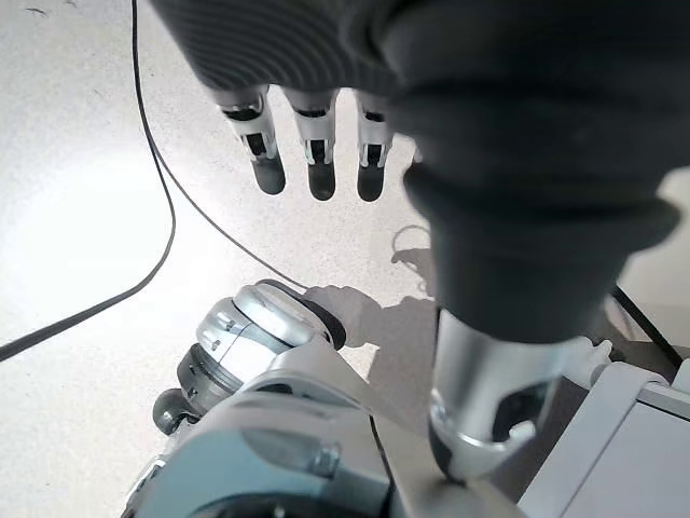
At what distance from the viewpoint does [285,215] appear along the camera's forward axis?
62.3cm

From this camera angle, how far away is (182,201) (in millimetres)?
586

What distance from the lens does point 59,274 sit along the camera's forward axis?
549mm

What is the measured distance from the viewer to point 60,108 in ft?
1.817

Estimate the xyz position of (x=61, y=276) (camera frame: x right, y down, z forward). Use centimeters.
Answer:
(-46.0, -1.7, 54.9)

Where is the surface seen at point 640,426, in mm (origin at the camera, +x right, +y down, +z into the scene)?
(458, 212, 499)

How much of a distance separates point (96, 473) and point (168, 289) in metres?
0.327

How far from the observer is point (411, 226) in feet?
2.201

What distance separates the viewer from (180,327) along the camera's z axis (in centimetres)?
58.1

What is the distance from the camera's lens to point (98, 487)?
555mm

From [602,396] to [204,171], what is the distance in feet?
2.666

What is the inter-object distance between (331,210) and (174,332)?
0.363 meters

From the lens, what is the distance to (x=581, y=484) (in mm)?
513

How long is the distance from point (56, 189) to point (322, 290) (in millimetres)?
477

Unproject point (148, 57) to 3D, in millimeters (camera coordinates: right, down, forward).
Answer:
(-336, -403, 582)

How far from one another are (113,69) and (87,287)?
0.378 metres

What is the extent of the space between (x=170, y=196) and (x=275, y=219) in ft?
0.599

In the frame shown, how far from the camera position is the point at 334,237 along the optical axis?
25.21 inches
